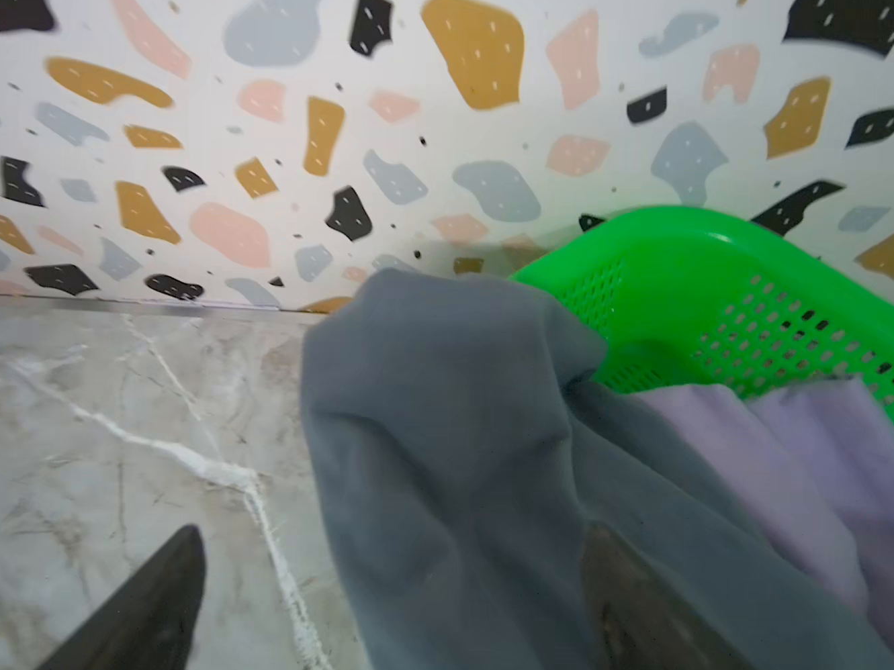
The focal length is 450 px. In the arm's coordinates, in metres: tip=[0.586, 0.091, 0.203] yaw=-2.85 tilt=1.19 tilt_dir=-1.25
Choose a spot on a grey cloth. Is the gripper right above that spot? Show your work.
Grey cloth: pixel (473, 451)
Spot straight below the gripper: (402, 611)
Gap right in the image ~ 0.030 m
Gap up in the image ~ 0.052 m
Image right, in the arm's axes = (cos(yaw), sin(yaw)) = (cos(-2.85), sin(-2.85)) = (-0.958, -0.287)
Image up, in the arm's axes = (-sin(yaw), cos(yaw)) = (0.287, -0.958)
Move = gap right * image right + gap up * image up = 0.030 * (-0.958, -0.287) + 0.052 * (0.287, -0.958) = (-0.014, -0.058) m
Target = tip + move = (0.586, 0.091) + (-0.014, -0.058) = (0.572, 0.033) m
Length of the move = sqrt((-0.014)**2 + (-0.058)**2) = 0.060 m
Lined up (within 0.02 m)? 0.060 >= 0.02, so no
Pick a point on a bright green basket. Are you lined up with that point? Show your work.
Bright green basket: pixel (710, 303)
Spot straight below the gripper: (402, 611)
Gap right in the image ~ 0.189 m
Gap up in the image ~ 0.151 m
Image right, in the arm's axes = (cos(yaw), sin(yaw)) = (cos(-2.85), sin(-2.85)) = (-0.958, -0.287)
Image up, in the arm's axes = (-sin(yaw), cos(yaw)) = (0.287, -0.958)
Move = gap right * image right + gap up * image up = 0.189 * (-0.958, -0.287) + 0.151 * (0.287, -0.958) = (-0.138, -0.199) m
Target = tip + move = (0.586, 0.091) + (-0.138, -0.199) = (0.448, -0.108) m
Length of the move = sqrt((-0.138)**2 + (-0.199)**2) = 0.242 m
Lined up (within 0.02 m)? 0.242 >= 0.02, so no
